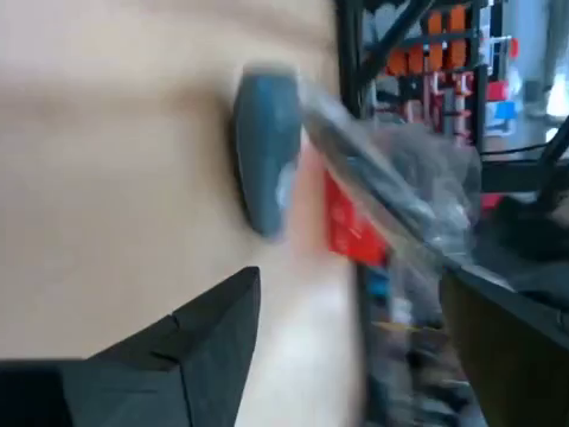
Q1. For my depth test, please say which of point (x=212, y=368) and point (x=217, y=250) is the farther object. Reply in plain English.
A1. Point (x=217, y=250), it's more distant.

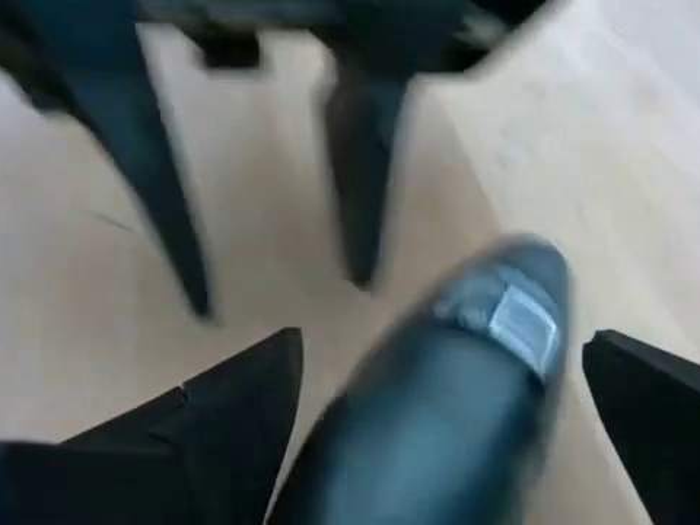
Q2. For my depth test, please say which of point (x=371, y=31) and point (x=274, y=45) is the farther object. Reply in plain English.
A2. Point (x=274, y=45), it's more distant.

